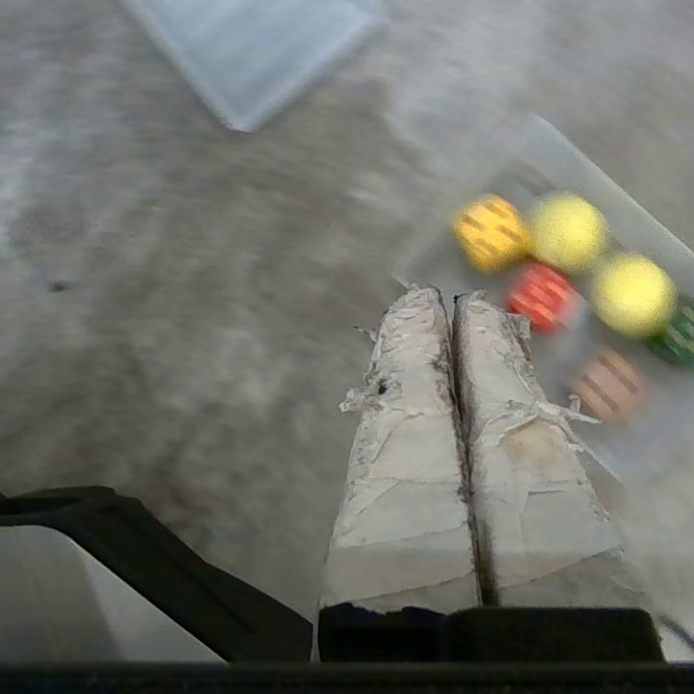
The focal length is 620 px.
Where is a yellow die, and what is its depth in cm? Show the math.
Position in the image: (493, 234)
Edge pixels: (475, 201), (507, 266)
Size in pixels = √((507 − 475)² + (266 − 201)²) = 72 px
Actual size ≈ 6.3 cm
Distance from the camera = focal length × actual size ÷ size in pixels = 620 × 6.3 ÷ 72 = 54.2 cm
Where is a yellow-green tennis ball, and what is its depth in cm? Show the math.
Position in the image: (566, 220)
Edge pixels: (533, 211), (599, 254)
Size in pixels = √((599 − 533)² + (254 − 211)²) = 79 px
Actual size ≈ 6.6 cm
Distance from the camera = focal length × actual size ÷ size in pixels = 620 × 6.6 ÷ 79 = 51.8 cm
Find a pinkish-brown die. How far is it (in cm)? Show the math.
Position in the image: (608, 387)
Edge pixels: (583, 368), (635, 409)
Size in pixels = √((635 − 583)² + (409 − 368)²) = 66 px
Actual size ≈ 5.5 cm
Distance from the camera = focal length × actual size ÷ size in pixels = 620 × 5.5 ÷ 66 = 51.7 cm
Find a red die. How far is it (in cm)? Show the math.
Position in the image: (540, 295)
Edge pixels: (512, 282), (568, 313)
Size in pixels = √((568 − 512)² + (313 − 282)²) = 64 px
Actual size ≈ 5.4 cm
Distance from the camera = focal length × actual size ÷ size in pixels = 620 × 5.4 ÷ 64 = 52.3 cm
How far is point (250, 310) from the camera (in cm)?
58.7
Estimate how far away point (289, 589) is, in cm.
58.0
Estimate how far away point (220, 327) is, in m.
0.589
